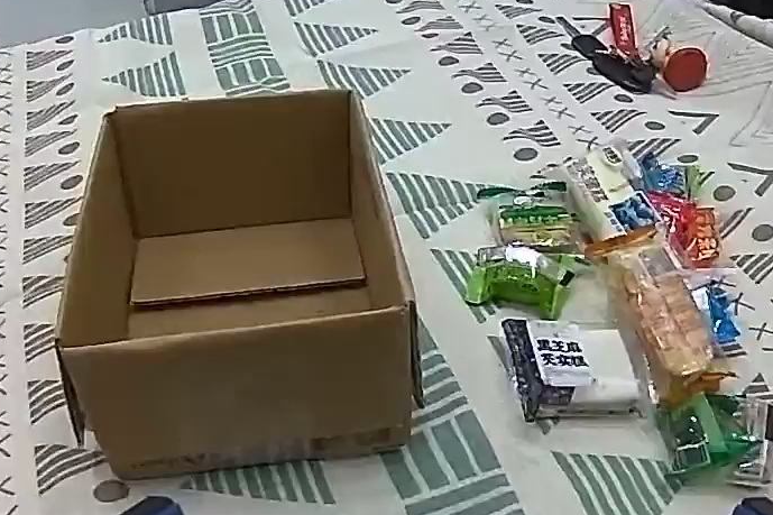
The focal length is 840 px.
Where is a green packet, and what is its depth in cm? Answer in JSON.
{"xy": [508, 272], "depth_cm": 48.7}
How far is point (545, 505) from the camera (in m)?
0.401
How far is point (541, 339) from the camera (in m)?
0.440
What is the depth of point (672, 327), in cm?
44.8
